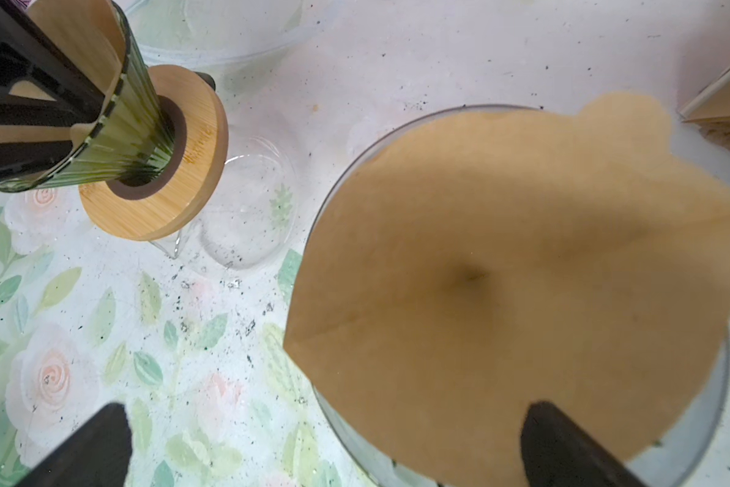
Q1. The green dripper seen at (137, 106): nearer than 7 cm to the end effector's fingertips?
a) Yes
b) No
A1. b)

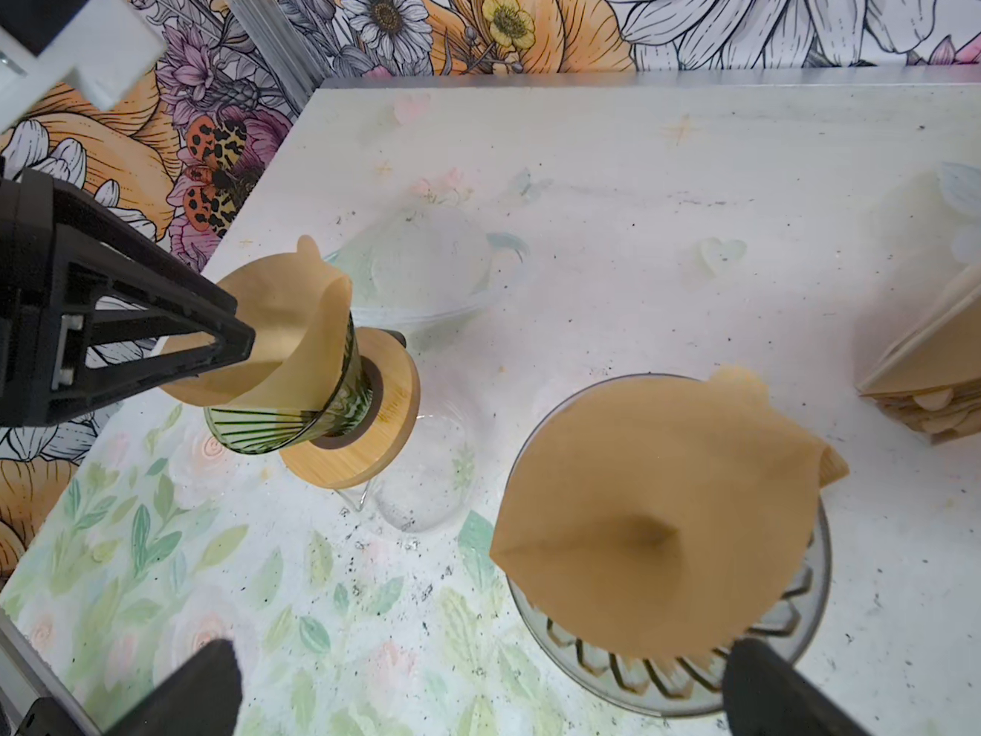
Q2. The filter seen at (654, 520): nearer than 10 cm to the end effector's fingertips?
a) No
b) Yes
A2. a)

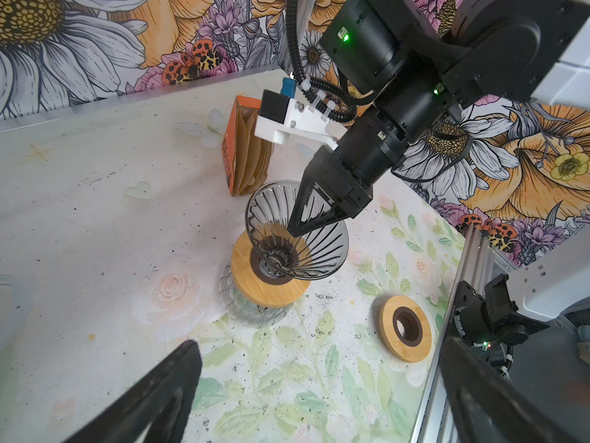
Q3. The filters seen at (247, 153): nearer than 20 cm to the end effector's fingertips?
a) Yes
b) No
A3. b)

